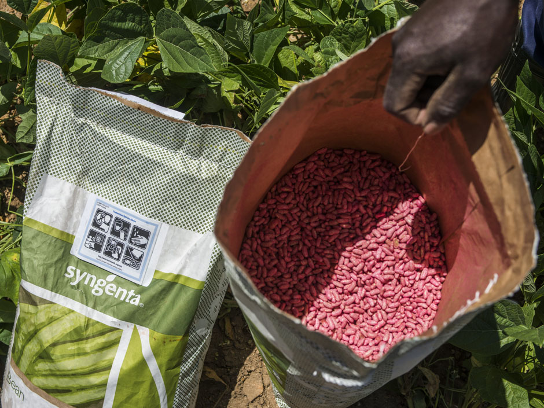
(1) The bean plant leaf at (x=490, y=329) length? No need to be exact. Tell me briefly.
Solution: 11 cm or so.
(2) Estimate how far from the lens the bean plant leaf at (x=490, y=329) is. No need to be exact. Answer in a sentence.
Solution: I'd say 101 cm.
